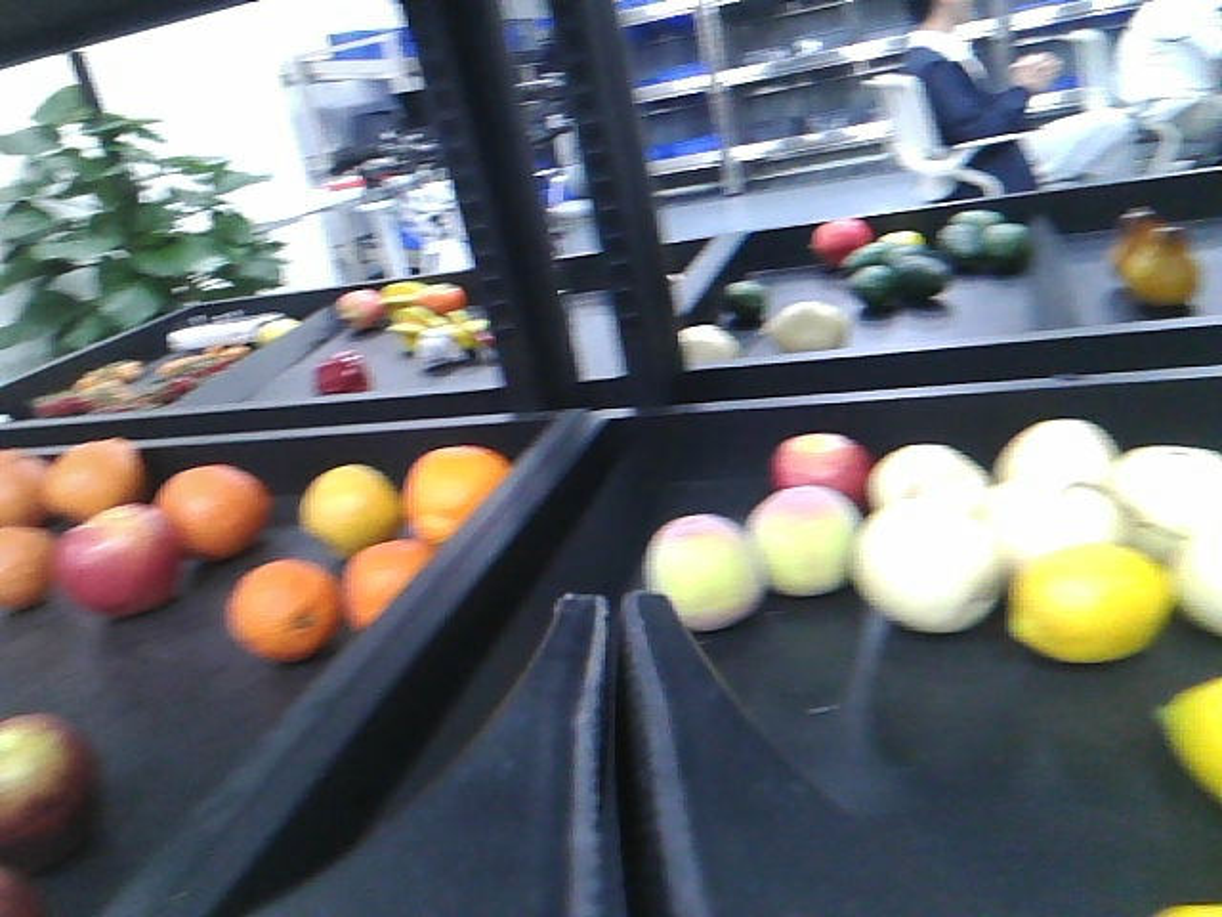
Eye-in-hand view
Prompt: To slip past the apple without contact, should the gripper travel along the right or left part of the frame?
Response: right

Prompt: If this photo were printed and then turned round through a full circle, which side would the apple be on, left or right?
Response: left

